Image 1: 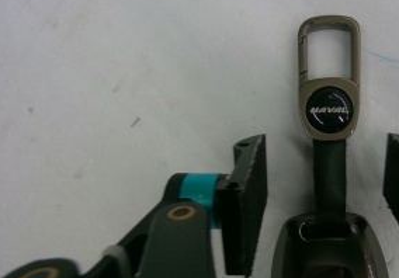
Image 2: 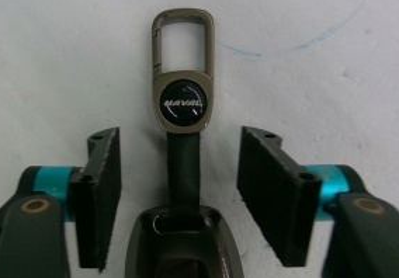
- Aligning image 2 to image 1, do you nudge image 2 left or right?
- Right.
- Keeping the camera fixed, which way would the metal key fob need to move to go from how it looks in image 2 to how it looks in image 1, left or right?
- Right.
